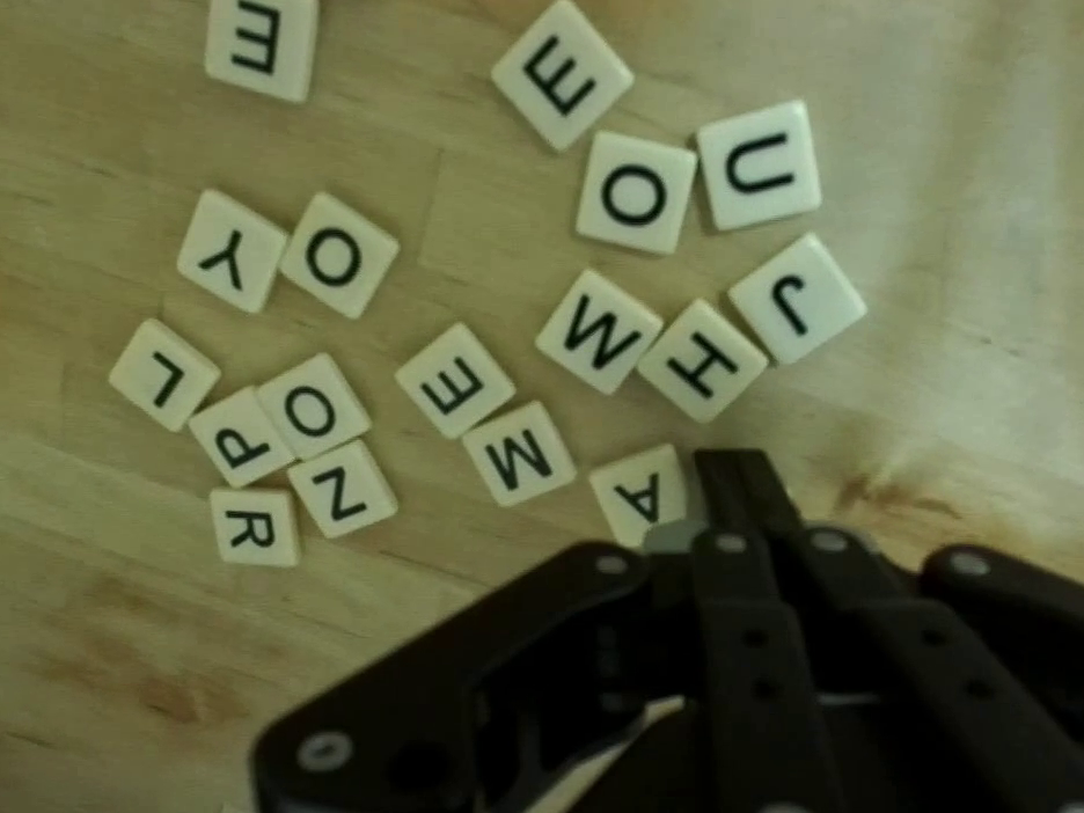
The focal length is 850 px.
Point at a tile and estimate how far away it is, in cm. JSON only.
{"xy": [639, 171], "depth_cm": 15.3}
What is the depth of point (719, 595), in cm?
10.9
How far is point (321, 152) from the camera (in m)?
0.164
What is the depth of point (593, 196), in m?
0.155
